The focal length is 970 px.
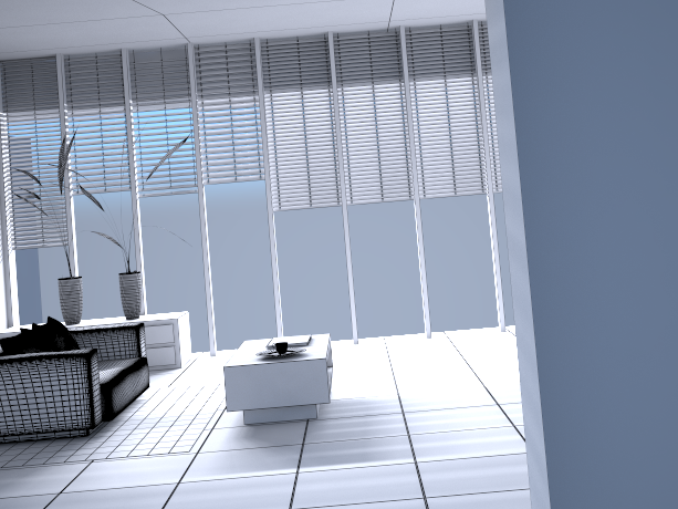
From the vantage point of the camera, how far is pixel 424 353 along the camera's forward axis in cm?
861

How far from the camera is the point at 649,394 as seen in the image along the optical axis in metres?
3.32

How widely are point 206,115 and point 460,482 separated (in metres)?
5.80

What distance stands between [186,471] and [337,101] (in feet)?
16.2

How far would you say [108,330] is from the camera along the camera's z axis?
7647 millimetres

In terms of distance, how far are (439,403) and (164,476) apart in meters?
1.99

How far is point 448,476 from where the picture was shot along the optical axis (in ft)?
15.7

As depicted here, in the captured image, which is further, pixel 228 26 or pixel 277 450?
pixel 228 26

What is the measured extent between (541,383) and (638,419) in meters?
0.35

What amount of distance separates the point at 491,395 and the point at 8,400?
122 inches

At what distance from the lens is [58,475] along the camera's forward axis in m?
5.49

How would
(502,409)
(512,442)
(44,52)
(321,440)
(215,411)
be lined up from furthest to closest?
(44,52)
(215,411)
(502,409)
(321,440)
(512,442)

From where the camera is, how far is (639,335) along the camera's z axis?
3.31 m

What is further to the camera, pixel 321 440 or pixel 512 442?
pixel 321 440

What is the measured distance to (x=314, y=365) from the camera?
6.23 m

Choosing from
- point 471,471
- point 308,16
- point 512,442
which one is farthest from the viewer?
point 308,16

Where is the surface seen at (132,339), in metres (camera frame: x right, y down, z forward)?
(-1.59, 0.64, 7.65)

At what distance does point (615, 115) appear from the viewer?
327cm

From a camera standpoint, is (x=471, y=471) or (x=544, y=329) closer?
(x=544, y=329)

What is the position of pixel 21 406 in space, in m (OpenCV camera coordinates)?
(-1.98, 0.94, 6.26)

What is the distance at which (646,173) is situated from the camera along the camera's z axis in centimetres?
328

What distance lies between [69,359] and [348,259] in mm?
3764

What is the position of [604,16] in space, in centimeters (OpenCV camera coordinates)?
(91, -81, 326)
